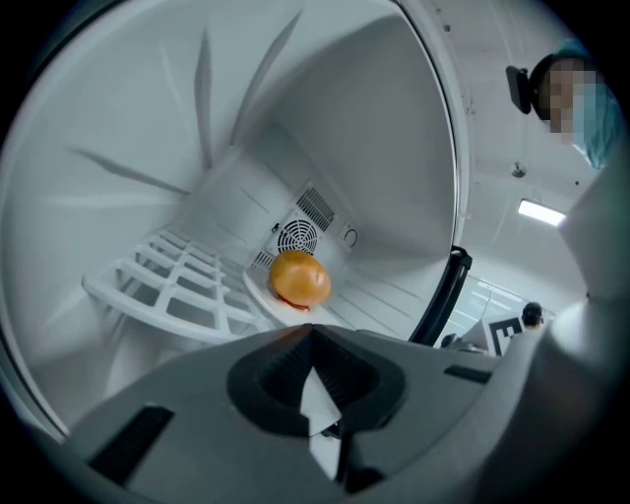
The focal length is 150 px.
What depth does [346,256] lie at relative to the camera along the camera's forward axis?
0.36m

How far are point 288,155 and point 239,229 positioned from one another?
0.14 m

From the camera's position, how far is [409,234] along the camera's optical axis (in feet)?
0.87

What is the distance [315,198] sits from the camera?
26.6 centimetres

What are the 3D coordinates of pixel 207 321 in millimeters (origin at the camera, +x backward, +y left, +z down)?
(-211, 182, 118)

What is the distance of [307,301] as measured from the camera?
0.529 ft

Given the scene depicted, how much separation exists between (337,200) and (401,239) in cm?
16.1

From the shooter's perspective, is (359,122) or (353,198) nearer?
(359,122)

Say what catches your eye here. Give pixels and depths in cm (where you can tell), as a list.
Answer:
- white plate (264,296)
- orange bun (300,279): 15.7 cm
- white wire shelf (178,290)

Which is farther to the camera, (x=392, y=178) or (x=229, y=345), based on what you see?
(x=392, y=178)

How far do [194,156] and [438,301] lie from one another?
0.40 meters

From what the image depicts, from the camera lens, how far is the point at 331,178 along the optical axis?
258 mm

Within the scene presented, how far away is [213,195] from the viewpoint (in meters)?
0.17

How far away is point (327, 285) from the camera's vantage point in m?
0.17

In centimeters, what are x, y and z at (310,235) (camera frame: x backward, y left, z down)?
(-28.1, 0.5, -3.2)

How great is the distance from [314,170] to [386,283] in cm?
26.8

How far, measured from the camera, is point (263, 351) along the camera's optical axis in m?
0.06

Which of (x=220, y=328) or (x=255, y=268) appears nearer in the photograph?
(x=220, y=328)
